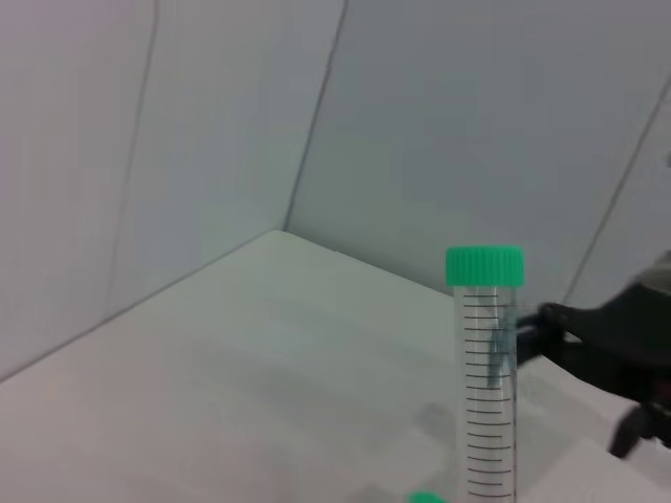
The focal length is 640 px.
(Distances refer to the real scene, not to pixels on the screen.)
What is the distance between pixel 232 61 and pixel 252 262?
9.90 inches

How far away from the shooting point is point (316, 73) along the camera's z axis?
2.572ft

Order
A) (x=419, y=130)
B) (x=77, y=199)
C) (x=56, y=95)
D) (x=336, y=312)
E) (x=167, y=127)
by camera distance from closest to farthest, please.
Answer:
(x=56, y=95) → (x=77, y=199) → (x=167, y=127) → (x=336, y=312) → (x=419, y=130)

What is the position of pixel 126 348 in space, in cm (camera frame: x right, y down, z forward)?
(-16.6, 7.7, 52.9)

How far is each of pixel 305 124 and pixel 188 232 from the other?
26.0 cm

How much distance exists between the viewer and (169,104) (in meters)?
0.52

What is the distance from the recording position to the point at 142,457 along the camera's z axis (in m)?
0.42

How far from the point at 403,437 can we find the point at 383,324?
0.19 metres

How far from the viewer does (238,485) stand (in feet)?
1.40

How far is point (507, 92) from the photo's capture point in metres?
0.77

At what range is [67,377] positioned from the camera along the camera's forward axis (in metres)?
0.47

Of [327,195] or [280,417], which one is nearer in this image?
[280,417]

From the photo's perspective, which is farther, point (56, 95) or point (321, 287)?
point (321, 287)

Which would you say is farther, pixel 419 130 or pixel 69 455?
pixel 419 130

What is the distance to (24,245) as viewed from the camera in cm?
42.6

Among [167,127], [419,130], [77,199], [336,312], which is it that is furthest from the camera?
[419,130]

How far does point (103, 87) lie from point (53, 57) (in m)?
0.05

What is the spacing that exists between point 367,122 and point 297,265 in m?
0.21

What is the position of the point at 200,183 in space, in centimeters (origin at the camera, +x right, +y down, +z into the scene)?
(-12.3, -6.8, 61.8)

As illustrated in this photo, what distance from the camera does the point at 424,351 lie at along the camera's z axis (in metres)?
0.67

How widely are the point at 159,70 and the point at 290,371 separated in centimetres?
27.3

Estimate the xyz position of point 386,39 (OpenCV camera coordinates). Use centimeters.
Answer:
(7.2, -26.6, 79.3)

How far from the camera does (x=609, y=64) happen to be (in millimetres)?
726
